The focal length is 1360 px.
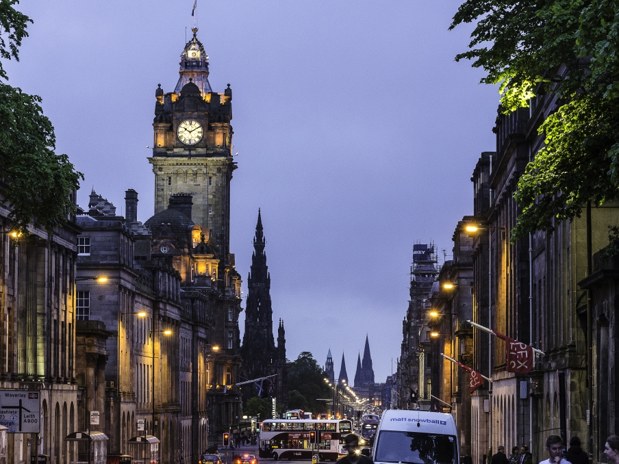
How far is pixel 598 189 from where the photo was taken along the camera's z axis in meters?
26.6

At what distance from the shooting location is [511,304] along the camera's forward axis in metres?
64.0

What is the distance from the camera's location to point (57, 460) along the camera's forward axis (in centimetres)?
7343

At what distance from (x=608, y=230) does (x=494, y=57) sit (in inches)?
640

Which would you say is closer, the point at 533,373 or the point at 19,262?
the point at 533,373

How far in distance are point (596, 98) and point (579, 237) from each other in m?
18.6

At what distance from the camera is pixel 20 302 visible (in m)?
69.3

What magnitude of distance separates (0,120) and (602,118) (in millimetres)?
15230

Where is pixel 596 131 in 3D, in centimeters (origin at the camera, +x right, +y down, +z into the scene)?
(555, -194, 2631)

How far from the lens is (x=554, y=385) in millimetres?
48184

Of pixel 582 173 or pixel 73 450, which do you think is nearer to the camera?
pixel 582 173

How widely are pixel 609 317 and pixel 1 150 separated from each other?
16253mm

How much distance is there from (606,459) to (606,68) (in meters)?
15.4

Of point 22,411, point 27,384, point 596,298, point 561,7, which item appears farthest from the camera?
point 27,384

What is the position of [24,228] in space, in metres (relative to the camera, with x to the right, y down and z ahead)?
(-7.92, -0.10, 37.84)

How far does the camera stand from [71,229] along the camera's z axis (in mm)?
78744

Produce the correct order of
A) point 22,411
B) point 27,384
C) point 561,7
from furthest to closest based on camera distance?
point 27,384 > point 22,411 > point 561,7

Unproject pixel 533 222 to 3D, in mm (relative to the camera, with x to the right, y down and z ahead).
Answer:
(4873, -201, 29496)

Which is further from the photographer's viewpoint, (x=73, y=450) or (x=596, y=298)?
(x=73, y=450)

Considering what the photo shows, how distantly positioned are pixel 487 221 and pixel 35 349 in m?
26.1

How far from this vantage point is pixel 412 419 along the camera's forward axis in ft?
123

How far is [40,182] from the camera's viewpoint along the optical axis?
34.9 metres

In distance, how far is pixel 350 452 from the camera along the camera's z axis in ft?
74.3
